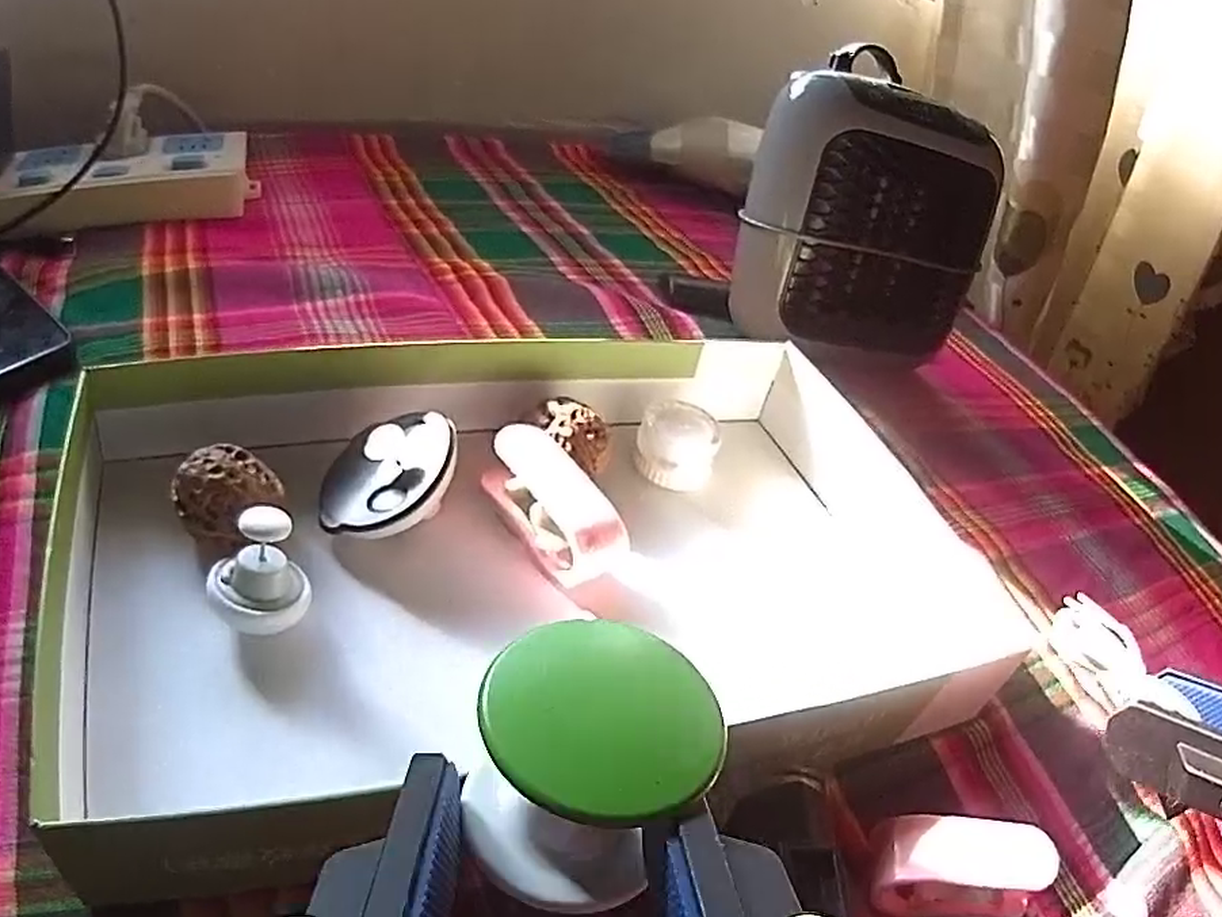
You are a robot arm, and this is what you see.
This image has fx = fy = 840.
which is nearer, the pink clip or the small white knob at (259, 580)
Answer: The small white knob
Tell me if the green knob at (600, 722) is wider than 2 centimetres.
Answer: Yep
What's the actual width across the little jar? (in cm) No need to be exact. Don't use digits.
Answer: Three centimetres
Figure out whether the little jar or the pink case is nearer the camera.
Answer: The pink case
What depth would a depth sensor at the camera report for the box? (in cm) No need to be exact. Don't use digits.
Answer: Thirteen centimetres
